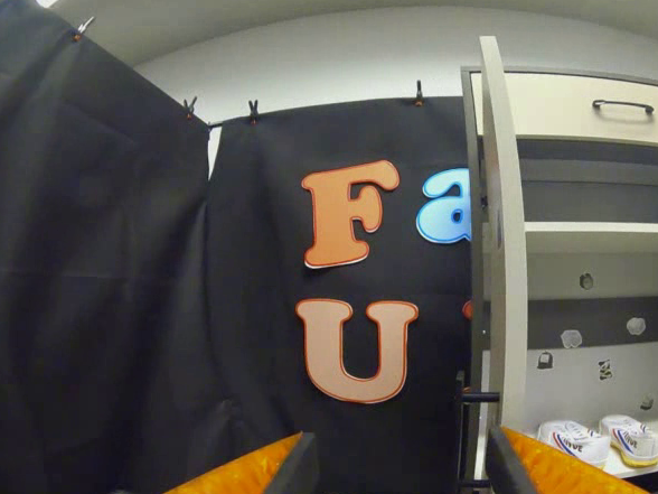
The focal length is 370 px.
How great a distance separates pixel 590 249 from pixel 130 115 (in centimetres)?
119.4

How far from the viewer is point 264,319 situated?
104.1 cm

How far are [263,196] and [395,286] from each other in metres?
0.52

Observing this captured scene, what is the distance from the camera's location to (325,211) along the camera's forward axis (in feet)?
3.39

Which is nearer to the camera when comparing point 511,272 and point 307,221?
point 511,272

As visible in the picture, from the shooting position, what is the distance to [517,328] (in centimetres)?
21.6

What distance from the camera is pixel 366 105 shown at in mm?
1105

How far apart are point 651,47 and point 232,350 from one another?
107.94 inches

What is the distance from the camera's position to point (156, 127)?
937 millimetres

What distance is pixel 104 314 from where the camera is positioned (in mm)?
724

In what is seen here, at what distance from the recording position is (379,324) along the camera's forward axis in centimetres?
90.5

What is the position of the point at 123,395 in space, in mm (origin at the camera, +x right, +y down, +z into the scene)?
(-528, 387, 704)

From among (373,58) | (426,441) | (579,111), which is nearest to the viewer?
(579,111)

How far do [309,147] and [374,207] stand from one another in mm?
334

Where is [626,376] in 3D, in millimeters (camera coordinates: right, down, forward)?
(619, 312, 517)

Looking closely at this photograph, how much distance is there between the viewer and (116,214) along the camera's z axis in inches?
31.51

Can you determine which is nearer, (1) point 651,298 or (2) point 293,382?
(1) point 651,298

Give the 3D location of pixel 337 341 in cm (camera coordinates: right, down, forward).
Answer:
(1.7, 28.8, 94.0)

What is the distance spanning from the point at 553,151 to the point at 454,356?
0.60 meters

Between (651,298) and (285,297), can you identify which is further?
(285,297)

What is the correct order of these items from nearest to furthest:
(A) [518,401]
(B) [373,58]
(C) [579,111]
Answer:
1. (A) [518,401]
2. (C) [579,111]
3. (B) [373,58]

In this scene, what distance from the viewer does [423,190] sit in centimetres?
94.8

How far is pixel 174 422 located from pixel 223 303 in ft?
1.41
